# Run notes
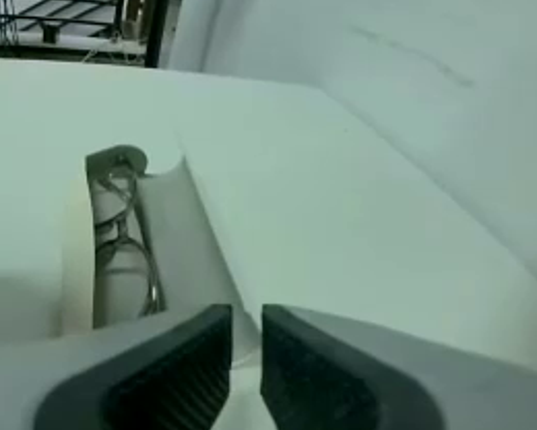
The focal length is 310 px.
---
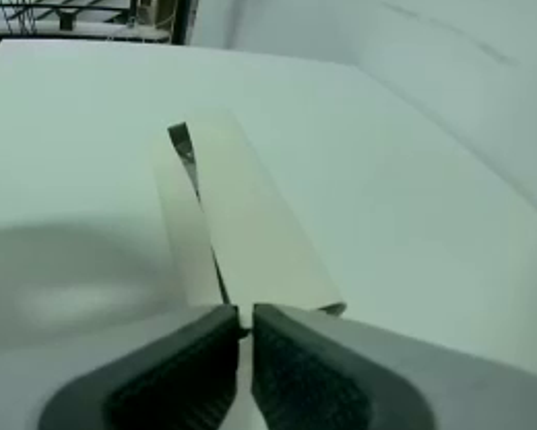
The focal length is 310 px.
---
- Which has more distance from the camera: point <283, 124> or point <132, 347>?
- Point <283, 124>
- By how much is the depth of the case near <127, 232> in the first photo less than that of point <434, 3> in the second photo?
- 23.5 centimeters
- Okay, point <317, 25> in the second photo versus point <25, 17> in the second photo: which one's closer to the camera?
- Point <317, 25> in the second photo
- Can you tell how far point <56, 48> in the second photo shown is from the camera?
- Approx. 30.9 centimeters
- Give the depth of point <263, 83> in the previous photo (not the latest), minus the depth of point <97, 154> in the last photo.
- 30.8 centimeters
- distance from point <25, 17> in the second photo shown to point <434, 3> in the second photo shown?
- Approx. 317.9 centimeters
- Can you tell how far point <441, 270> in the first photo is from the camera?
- Approx. 29.3 centimeters
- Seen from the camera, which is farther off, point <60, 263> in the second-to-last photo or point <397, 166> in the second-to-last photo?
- Point <397, 166> in the second-to-last photo
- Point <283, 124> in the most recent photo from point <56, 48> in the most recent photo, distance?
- Approx. 31.1 centimeters
